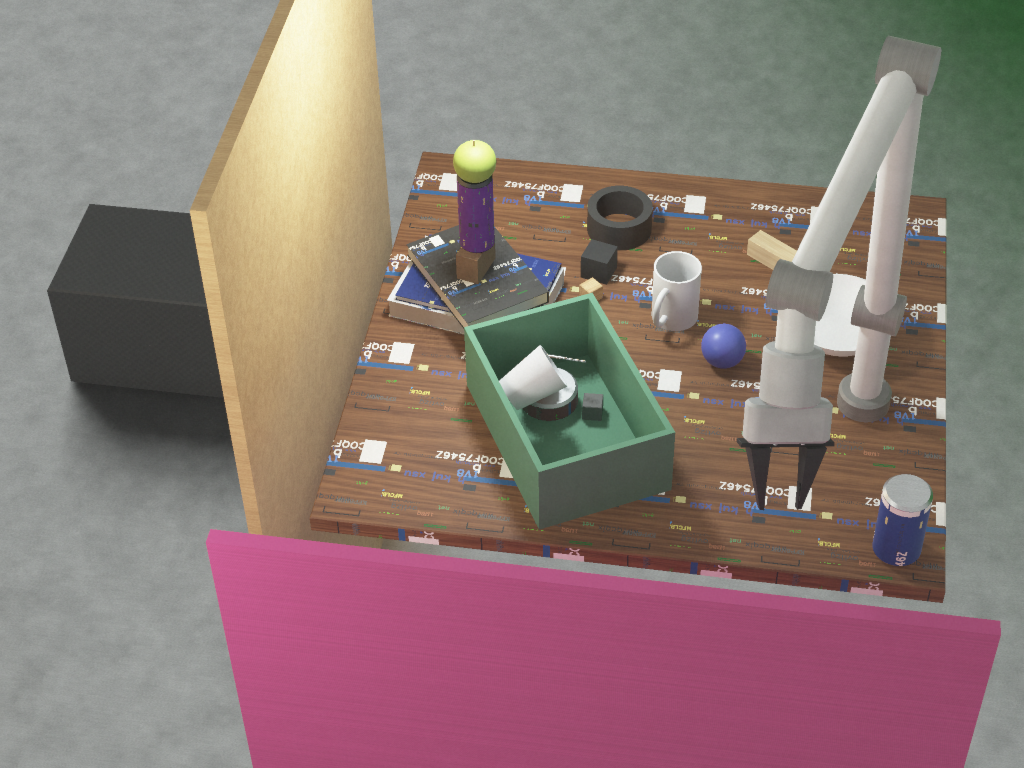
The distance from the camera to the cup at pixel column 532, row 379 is 2.6 m.
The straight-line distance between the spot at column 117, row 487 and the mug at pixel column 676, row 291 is 1.4 m.
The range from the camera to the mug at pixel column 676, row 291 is 2.8 m.
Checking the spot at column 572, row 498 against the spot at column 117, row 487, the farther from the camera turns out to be the spot at column 117, row 487.
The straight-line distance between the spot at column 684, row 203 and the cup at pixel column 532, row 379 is 0.6 m.
